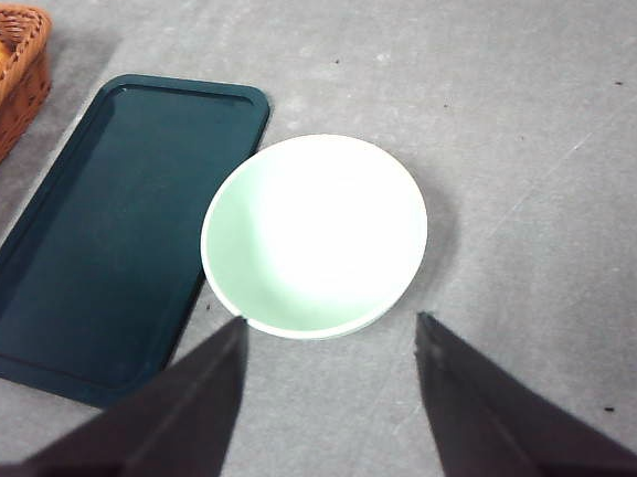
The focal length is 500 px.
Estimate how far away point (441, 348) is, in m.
0.10
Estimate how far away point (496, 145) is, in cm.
37.3
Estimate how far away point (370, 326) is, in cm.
31.7
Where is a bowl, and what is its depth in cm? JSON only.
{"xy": [315, 234], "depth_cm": 35.8}
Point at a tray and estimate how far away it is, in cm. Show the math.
Pixel: (109, 234)
Endpoints: (45, 390), (171, 79)
Apparent span = √((171 - 45)² + (390 - 79)²) = 336 px
True span ≈ 26.5 cm
Depth = focal length × true span / apparent span = 500 × 26.5 / 336 = 39.4 cm
